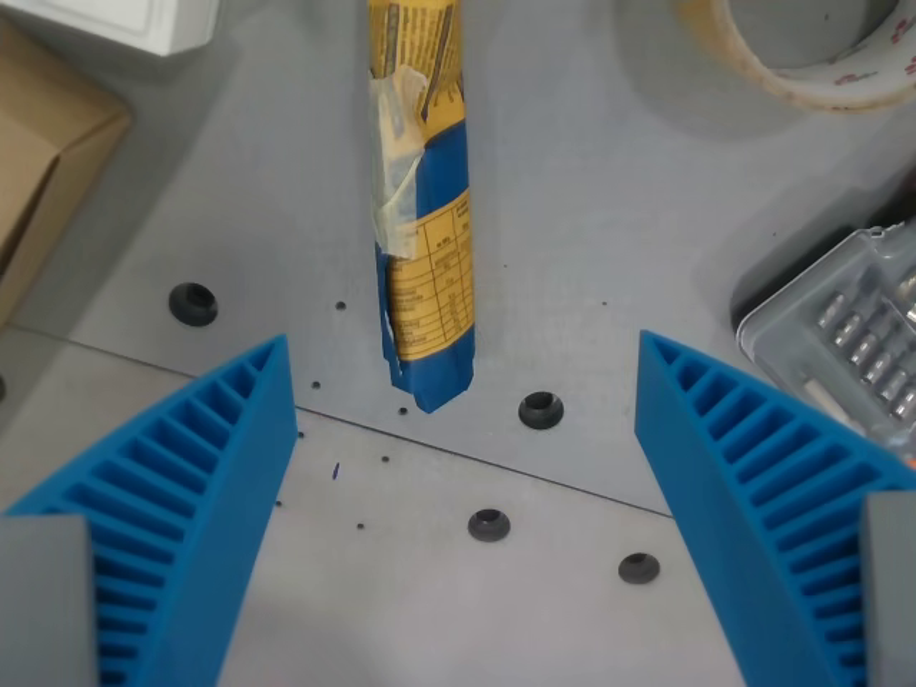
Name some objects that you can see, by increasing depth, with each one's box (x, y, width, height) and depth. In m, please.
brown cardboard box: [0, 17, 130, 308]; 0.247 m
tape roll: [678, 0, 238, 112]; 0.258 m
blue and yellow packet: [369, 0, 106, 412]; 0.272 m
clear plastic case: [737, 225, 179, 237]; 0.309 m

